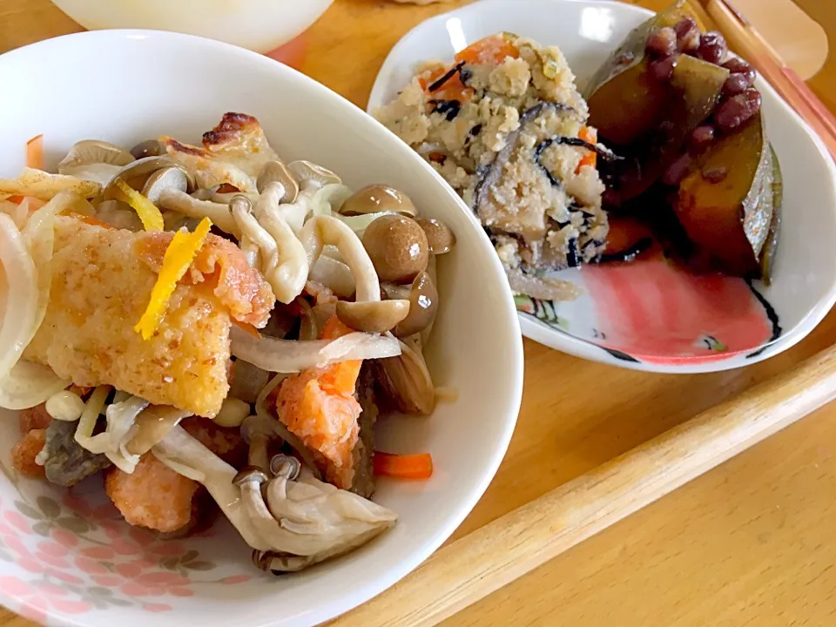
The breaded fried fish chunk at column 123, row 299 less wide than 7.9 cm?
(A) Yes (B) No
A
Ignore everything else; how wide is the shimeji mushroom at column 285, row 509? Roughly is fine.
2 cm
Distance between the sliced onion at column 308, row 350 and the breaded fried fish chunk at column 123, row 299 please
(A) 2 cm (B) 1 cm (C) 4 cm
C
